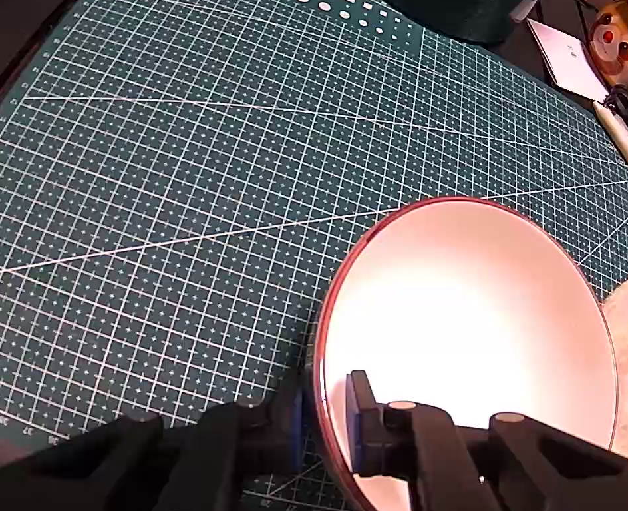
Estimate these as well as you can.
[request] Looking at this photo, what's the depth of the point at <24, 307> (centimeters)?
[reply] 15.6 centimeters
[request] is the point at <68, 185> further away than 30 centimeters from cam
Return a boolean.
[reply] False
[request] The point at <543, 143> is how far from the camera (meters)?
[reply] 0.280 meters
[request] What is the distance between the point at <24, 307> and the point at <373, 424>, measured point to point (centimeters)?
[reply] 13.2 centimeters
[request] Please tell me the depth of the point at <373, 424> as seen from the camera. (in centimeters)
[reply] 9.9 centimeters
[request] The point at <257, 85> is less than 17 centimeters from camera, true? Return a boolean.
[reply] False
